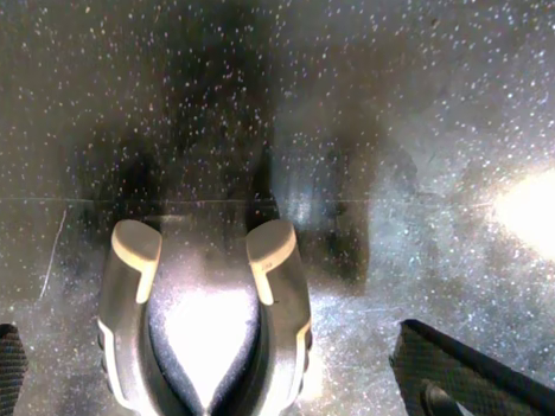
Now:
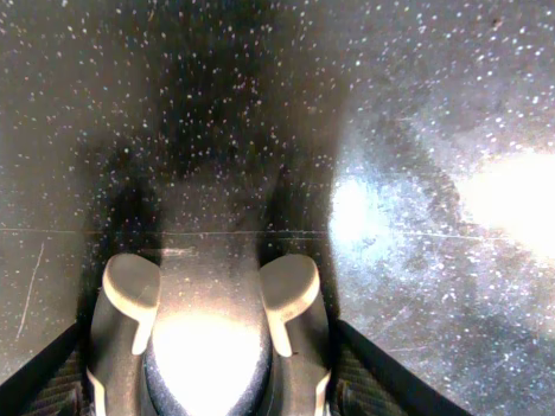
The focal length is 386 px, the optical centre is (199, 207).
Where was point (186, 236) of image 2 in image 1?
[186, 204]
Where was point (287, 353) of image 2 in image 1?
[269, 302]
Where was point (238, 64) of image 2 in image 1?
[227, 57]
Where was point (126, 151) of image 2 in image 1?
[135, 130]
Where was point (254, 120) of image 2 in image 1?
[240, 103]
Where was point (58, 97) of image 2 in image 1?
[81, 86]
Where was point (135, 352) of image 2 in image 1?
[139, 301]
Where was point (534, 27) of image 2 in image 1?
[466, 26]
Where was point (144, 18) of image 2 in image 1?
[150, 21]
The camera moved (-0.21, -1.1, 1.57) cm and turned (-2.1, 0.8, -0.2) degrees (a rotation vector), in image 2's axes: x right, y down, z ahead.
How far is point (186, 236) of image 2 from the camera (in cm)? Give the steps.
Match in image 1: (186, 204)
Lens distortion: small
With the camera's turn undone = (186, 204) rotated by (2.1, -0.8, 0.2) degrees = (181, 190)
Disparity in y = 190 − 236 = -46 px
Pixels from centre = 190 − 207 = -17 px
Depth = (focal length × move down − pixels from centre × move ahead) / disparity = (386 × (-1.1) − (-17) × 1.57) / (-46) = (-424.6 − (-26.69)) / (-46) = -397.91 / (-46) = 8.7 cm
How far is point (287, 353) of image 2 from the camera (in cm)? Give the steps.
Match in image 1: (269, 302)
Lens distortion: small
With the camera's turn undone = (269, 302) rotated by (2.1, -0.8, 0.2) degrees = (263, 287)
Disparity in y = 287 − 353 = -66 px
Pixels from centre = 287 − 207 = 80 px
Depth = (focal length × move down − pixels from centre × move ahead) / disparity = (386 × (-1.1) − 80 × 1.57) / (-66) = (-424.6 − 125.6) / (-66) = -550.2 / (-66) = 8.3 cm
